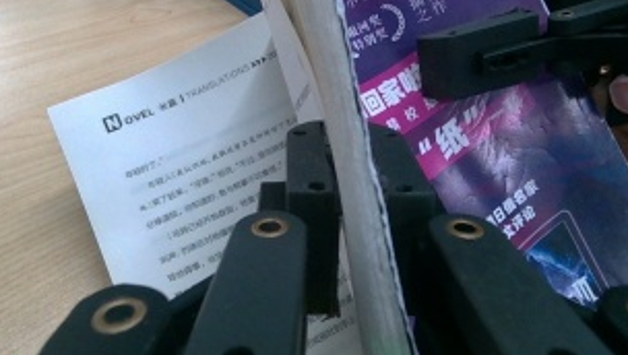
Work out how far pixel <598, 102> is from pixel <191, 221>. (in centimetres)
17.2cm
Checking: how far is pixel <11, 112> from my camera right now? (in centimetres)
20.5cm
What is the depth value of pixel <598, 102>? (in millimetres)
183mm
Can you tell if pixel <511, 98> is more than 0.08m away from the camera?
yes
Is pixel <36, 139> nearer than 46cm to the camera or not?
yes
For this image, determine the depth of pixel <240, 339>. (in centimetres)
5.3cm
